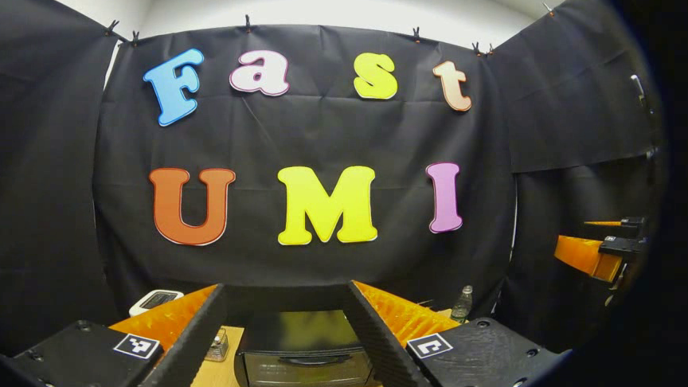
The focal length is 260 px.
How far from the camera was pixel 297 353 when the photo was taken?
36.8cm

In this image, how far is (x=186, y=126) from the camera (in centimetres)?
69.8

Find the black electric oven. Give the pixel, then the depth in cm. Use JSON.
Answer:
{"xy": [301, 361], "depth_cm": 34.4}

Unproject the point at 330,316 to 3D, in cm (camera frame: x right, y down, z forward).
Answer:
(-1.6, 32.6, 53.1)

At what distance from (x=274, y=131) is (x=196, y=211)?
1.266 feet

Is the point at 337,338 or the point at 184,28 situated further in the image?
the point at 184,28

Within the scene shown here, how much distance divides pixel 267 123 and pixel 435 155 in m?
0.61

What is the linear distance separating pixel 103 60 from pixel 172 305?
1084 millimetres

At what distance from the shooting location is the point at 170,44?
68.0cm

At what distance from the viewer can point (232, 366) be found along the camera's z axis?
453mm

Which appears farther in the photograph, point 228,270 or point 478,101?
point 478,101

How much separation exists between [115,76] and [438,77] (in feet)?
4.38

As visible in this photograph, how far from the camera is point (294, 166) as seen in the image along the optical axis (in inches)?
30.78

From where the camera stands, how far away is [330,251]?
2.533 ft

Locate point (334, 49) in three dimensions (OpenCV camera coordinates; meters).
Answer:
(-0.010, -0.630, 0.845)

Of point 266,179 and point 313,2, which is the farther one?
point 313,2

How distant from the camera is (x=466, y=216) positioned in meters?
0.90

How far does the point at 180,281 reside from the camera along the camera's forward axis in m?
0.65
